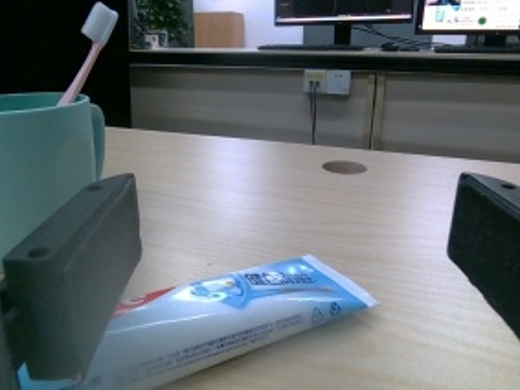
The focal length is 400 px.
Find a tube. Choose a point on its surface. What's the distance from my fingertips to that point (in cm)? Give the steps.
Where the fingertips would meet: at (291, 192), depth ≈ 11.2 cm
Tube: at (228, 311), depth ≈ 17.3 cm
Ahead = object depth - fingertip depth = 17.3 - 11.2 = 6.1 cm
Right of the fingertips ≈ -2.2 cm
Down from the fingertips ≈ 5.6 cm
Total distance = √(ahead² + right² + down²) = √(6.1² + (-2.2)² + 5.6²) = 8.6 cm
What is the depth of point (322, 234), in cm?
29.3
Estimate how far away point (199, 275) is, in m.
0.242
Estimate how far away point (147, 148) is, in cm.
52.7
